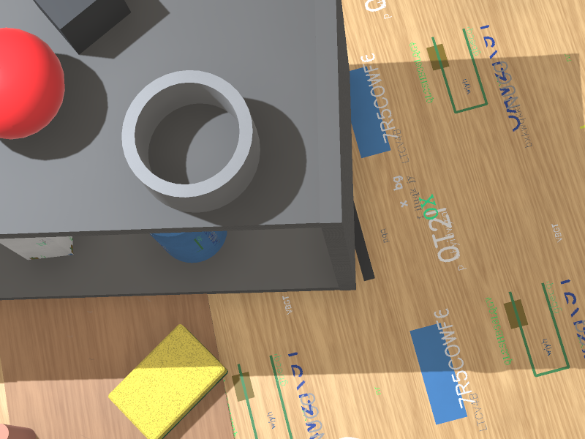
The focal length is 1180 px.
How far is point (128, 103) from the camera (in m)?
0.902
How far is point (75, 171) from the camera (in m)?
0.893
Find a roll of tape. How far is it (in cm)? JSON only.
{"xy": [175, 98], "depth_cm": 87.6}
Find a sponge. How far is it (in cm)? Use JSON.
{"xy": [167, 383], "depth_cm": 113.3}
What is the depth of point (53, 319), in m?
1.183
